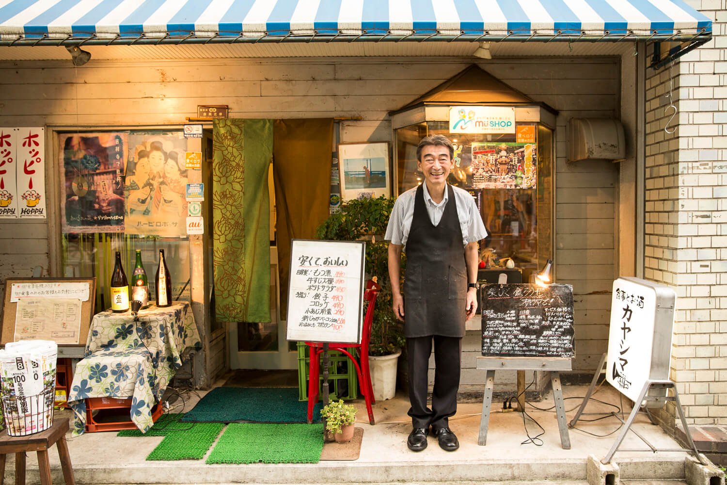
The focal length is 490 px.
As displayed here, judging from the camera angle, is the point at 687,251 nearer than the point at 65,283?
Yes

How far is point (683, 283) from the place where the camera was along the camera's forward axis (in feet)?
13.2

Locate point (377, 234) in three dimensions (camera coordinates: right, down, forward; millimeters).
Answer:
(144, -84, 5152)

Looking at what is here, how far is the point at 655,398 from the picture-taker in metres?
3.48

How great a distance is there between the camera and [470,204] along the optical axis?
396 centimetres

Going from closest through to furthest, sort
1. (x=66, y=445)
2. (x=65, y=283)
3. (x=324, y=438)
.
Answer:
(x=66, y=445)
(x=324, y=438)
(x=65, y=283)

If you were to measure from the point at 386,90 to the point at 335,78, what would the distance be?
56 centimetres

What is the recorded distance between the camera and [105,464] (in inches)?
146

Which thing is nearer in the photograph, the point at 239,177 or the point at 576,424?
the point at 576,424

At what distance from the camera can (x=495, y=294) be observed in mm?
3975

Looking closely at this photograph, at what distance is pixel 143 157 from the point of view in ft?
17.4

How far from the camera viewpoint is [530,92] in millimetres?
5336

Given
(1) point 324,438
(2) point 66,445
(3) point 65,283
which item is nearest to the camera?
(2) point 66,445

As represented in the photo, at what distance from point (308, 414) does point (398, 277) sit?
4.85 feet

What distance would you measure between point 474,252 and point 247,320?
2608mm

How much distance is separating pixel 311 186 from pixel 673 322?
11.5ft

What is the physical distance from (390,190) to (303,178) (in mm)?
943

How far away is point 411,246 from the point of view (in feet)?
12.9

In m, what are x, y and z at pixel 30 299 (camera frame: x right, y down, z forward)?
(-3.27, 0.55, 4.84)

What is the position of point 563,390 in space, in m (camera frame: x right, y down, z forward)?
(2.10, 1.55, 5.17)

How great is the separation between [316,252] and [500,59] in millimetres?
3053

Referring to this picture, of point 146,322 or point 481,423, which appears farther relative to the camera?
point 146,322

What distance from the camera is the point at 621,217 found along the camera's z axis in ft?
17.1
